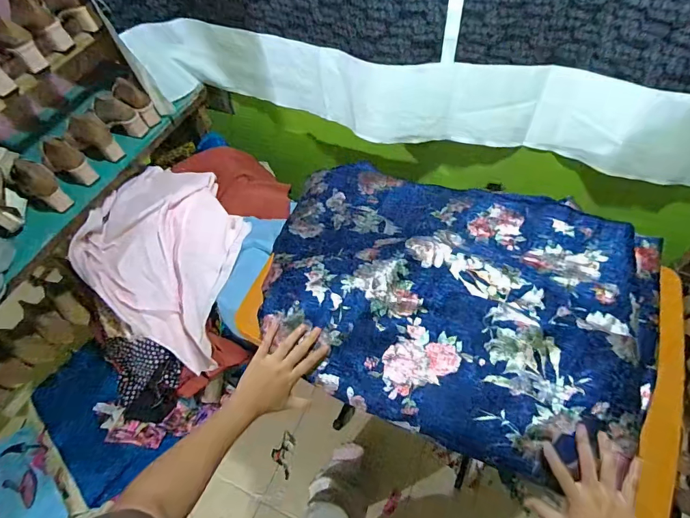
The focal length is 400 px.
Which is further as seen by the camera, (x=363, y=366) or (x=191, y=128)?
(x=191, y=128)

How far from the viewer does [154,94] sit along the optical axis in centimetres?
119.2

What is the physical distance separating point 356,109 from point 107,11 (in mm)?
676

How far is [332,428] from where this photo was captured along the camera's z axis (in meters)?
1.283

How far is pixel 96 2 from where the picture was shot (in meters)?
1.000

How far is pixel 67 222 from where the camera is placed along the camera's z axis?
3.501 feet

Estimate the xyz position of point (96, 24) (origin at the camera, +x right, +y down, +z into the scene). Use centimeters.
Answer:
(-64.5, -60.8, 104.1)

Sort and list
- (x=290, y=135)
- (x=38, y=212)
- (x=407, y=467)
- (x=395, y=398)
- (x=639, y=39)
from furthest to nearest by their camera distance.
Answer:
(x=290, y=135), (x=407, y=467), (x=38, y=212), (x=639, y=39), (x=395, y=398)

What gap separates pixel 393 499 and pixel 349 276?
2.762 ft

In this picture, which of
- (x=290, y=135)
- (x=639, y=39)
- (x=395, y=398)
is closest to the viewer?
(x=395, y=398)

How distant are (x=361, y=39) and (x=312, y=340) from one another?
71.5 centimetres

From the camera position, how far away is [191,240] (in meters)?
1.077

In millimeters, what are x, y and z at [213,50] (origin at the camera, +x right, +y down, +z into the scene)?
(-413, -653, 1258)

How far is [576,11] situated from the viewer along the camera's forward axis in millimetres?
794

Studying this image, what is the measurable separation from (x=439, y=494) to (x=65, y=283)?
137.4 centimetres

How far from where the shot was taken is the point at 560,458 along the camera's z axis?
524 millimetres

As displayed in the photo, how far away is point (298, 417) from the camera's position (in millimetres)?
1305

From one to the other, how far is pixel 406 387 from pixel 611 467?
0.273 metres

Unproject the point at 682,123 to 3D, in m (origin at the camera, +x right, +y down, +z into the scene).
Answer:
(0.726, -0.292, 0.862)

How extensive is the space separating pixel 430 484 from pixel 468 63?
44.98 inches

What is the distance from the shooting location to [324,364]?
0.617 m

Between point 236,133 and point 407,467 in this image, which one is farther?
point 236,133
